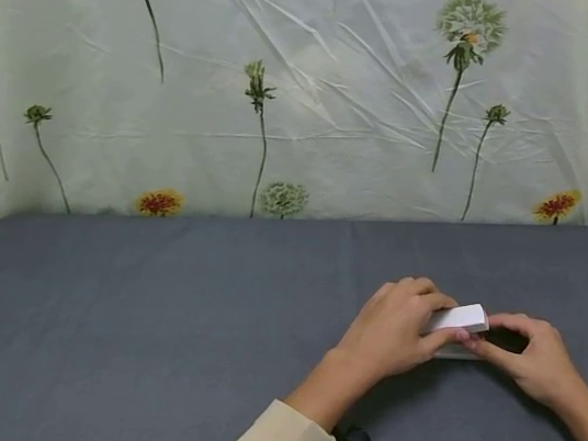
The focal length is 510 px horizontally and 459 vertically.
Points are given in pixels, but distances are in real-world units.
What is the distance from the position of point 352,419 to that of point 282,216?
364 mm

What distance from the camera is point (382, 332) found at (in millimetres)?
531

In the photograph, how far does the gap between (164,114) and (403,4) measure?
1.166ft

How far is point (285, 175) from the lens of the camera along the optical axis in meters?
0.770

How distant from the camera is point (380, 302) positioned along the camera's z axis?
559 mm

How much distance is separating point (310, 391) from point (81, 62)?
510 millimetres

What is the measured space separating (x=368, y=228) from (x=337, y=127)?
175 millimetres

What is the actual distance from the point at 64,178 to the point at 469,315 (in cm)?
60.2

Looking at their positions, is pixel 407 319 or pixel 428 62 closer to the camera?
pixel 407 319

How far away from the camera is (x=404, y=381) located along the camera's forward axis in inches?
23.48

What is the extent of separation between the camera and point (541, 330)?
573mm

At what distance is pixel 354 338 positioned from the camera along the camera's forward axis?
0.533 metres

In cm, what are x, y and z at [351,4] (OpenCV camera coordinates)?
(6.8, -28.8, 58.3)

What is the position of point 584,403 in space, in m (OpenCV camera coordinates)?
(0.289, 0.201, 0.515)

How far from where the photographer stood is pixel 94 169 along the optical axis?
0.777 metres

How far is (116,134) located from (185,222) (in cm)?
17.7

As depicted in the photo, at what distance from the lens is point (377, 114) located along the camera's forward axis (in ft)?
2.253

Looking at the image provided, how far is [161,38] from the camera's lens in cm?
62.9

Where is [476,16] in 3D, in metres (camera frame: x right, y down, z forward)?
(0.220, -0.271, 0.571)

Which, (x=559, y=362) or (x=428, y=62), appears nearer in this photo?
(x=559, y=362)
